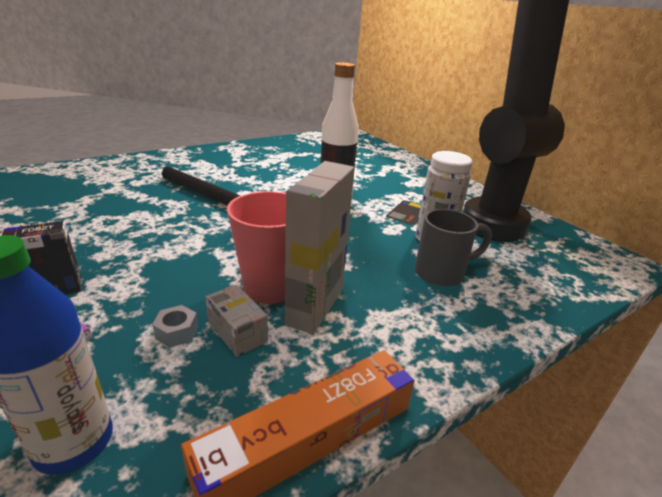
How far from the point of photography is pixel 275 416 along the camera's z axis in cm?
32.3

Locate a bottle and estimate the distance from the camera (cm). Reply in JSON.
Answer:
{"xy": [341, 121], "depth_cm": 65.3}

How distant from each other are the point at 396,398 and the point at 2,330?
28.6 centimetres

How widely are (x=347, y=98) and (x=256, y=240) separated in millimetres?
322

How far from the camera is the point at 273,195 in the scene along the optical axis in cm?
50.6

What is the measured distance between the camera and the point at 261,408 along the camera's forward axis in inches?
12.89

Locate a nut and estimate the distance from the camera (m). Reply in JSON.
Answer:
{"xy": [177, 332], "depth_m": 0.424}

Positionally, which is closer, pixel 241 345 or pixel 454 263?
pixel 241 345

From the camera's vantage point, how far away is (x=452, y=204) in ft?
1.942

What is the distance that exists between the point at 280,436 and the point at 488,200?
51.0 centimetres

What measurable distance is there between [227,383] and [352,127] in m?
0.436

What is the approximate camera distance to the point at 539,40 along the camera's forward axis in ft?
1.806

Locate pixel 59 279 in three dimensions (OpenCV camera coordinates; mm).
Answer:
(-310, 36, 478)

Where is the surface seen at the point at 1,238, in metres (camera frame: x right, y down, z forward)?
(-0.200, -0.006, 0.253)

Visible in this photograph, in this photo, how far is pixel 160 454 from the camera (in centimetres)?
33.1

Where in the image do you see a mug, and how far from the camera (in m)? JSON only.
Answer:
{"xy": [448, 247], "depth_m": 0.523}

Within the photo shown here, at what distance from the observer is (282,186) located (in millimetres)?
800

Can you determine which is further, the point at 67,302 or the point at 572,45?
the point at 572,45

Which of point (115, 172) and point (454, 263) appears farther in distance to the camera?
point (115, 172)

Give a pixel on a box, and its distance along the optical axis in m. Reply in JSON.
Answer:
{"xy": [296, 429], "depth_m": 0.314}

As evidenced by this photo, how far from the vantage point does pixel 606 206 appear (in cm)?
68.3
